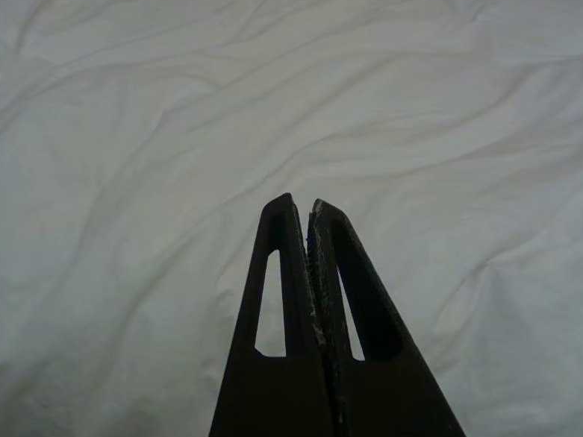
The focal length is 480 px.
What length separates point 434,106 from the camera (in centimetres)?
53.3

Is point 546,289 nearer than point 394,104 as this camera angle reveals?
Yes

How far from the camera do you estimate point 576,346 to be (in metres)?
0.372

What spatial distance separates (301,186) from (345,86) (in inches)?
6.98

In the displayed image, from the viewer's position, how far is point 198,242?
0.397m

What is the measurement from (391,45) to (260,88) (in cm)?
21.0

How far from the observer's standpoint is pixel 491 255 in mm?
387

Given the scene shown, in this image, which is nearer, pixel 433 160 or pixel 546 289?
pixel 546 289

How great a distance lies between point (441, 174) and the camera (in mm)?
442

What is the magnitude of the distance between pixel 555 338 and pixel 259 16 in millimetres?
560

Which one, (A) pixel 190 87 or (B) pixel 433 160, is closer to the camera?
(B) pixel 433 160

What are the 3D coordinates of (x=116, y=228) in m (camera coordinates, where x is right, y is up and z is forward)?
(-0.151, -0.009, 0.405)

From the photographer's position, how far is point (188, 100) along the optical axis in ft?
1.675

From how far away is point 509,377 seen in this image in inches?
14.51

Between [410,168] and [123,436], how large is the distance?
346 millimetres

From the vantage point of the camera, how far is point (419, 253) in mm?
383

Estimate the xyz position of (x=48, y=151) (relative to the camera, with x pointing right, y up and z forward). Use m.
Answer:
(-0.232, 0.064, 0.449)
